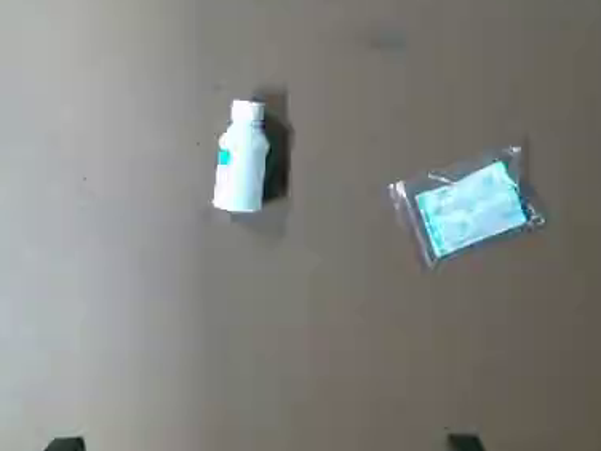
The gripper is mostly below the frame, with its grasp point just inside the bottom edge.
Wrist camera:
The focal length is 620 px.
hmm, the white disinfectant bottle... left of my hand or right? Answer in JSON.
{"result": "left"}

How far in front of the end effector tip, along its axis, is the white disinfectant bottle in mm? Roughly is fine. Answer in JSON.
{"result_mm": 405}

